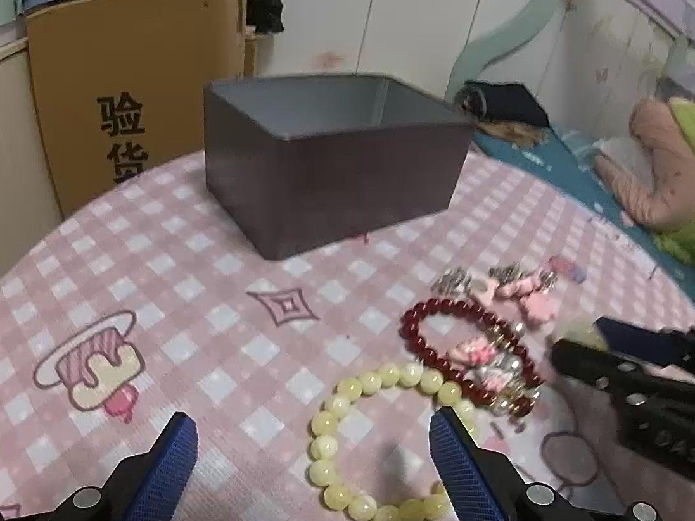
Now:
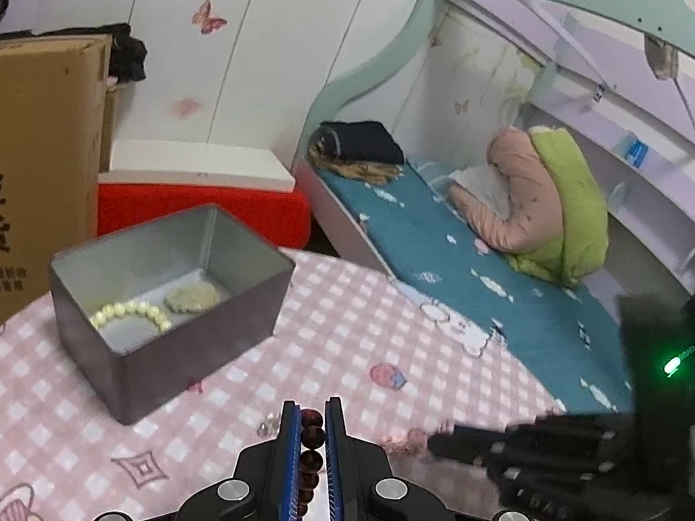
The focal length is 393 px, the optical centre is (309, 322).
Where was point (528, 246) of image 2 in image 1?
[671, 223]
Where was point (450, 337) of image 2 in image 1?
[621, 253]
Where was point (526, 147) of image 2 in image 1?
[667, 119]
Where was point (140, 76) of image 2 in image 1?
[279, 27]
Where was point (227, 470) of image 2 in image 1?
[394, 321]
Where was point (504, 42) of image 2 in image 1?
[635, 10]
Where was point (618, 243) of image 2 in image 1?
out of view
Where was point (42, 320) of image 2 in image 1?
[186, 172]
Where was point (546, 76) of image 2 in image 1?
[679, 49]
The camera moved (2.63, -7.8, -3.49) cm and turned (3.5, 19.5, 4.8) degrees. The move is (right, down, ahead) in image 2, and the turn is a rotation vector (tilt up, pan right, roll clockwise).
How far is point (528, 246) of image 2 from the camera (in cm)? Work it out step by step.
Match in image 1: (671, 223)
Lens distortion: too large to triangulate
Depth by eye ≈ 130.7 cm
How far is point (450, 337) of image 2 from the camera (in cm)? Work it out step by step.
Match in image 1: (621, 253)
Lens distortion: too large to triangulate
Depth by eye ≈ 38.4 cm
